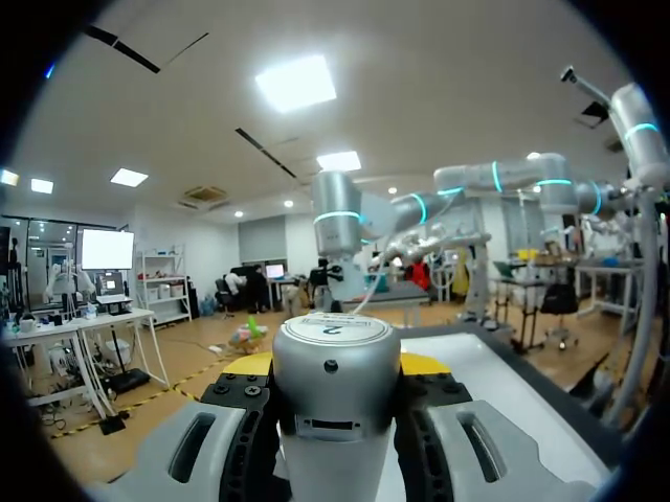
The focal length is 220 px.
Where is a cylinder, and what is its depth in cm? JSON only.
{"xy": [336, 198], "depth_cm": 45.1}
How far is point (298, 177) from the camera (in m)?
3.675
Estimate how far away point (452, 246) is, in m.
1.830
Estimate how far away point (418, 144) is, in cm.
275.3
